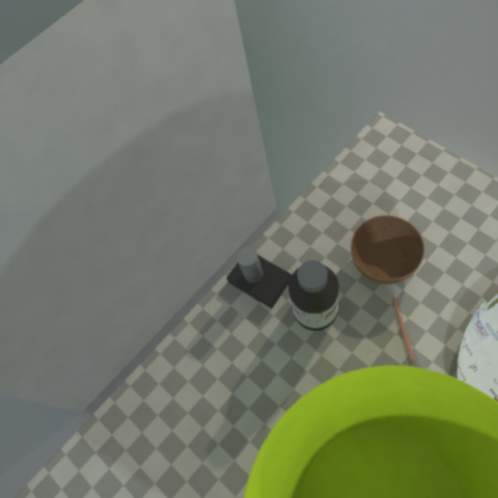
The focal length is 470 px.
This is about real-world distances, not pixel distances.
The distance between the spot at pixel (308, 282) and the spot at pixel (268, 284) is 11.8 centimeters.
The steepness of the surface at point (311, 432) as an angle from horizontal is 79 degrees.
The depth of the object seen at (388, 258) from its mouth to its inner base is 4.0 centimeters.
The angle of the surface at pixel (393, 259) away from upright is 90 degrees.
